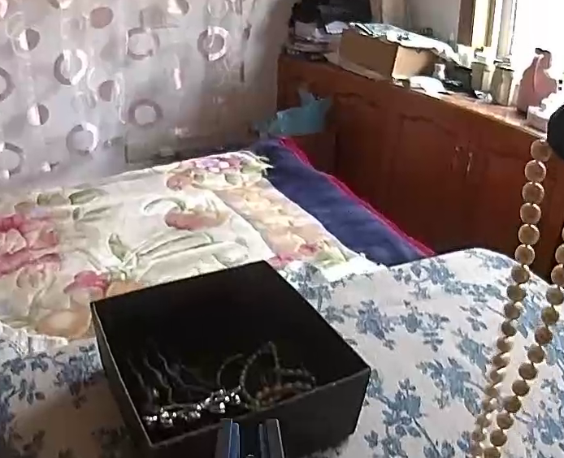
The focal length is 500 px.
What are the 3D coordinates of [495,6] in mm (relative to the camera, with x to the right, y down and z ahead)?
(902, -976, 1845)

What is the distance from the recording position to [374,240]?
1137 mm

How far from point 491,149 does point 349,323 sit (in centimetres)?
126.6

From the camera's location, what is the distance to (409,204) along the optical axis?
180.7cm

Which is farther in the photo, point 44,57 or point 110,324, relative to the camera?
point 44,57

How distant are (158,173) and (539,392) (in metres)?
1.245

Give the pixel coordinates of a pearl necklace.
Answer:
(509, 343)

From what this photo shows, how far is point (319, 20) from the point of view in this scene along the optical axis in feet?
6.958

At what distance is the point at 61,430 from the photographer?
0.269 metres

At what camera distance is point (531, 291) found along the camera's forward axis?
455 mm

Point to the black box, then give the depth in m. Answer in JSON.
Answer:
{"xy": [330, 392], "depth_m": 0.250}

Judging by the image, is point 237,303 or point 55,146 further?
point 55,146

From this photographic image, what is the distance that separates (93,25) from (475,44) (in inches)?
60.75

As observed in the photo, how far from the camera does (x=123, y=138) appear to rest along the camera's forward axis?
2.096m

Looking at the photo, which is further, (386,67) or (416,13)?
(416,13)

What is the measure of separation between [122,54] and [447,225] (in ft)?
4.734

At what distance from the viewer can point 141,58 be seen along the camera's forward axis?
198.2cm

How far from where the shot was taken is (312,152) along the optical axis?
2.011 meters

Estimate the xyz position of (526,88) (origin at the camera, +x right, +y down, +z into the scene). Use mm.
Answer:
(824, -504, 1513)
